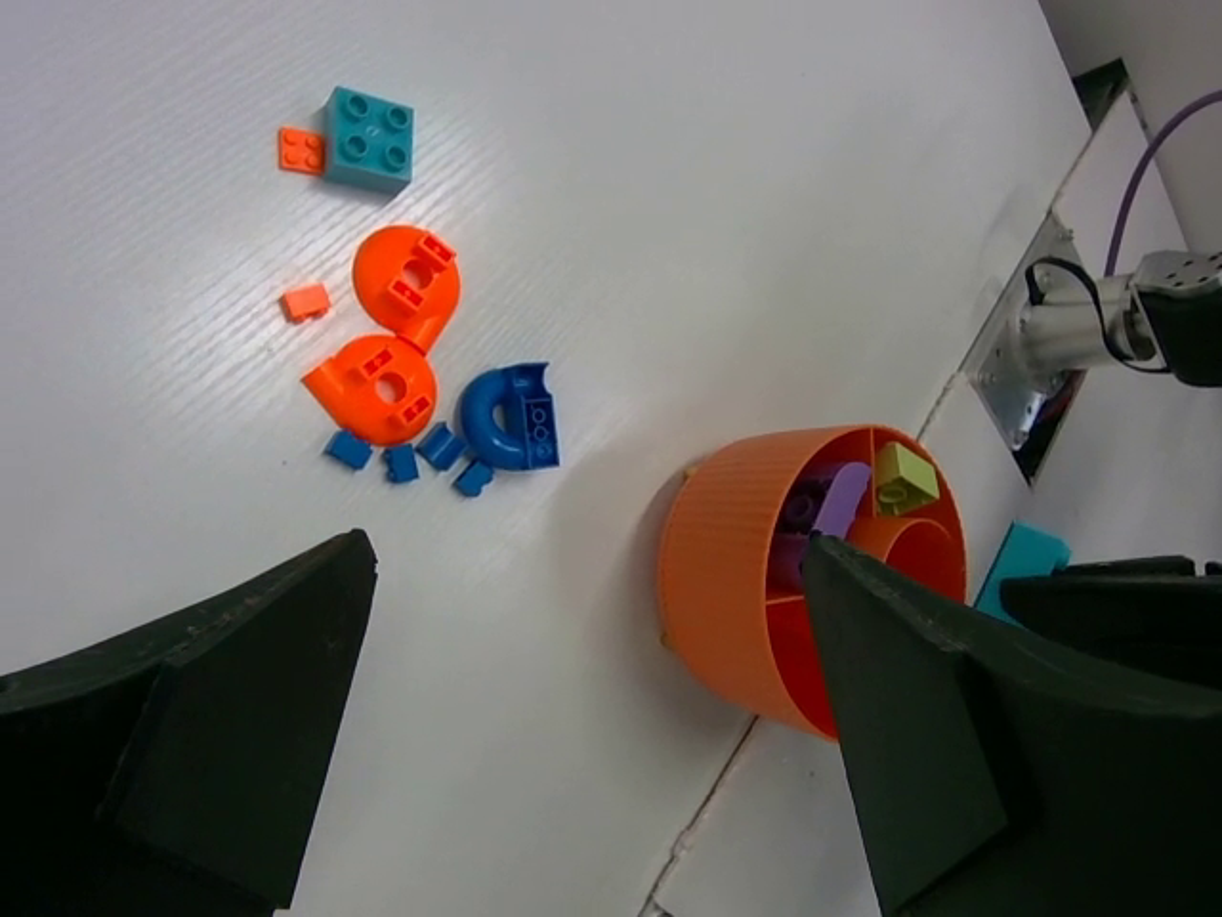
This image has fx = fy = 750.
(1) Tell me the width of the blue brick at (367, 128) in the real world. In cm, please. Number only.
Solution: 3.3
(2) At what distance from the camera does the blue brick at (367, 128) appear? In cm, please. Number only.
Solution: 29.9
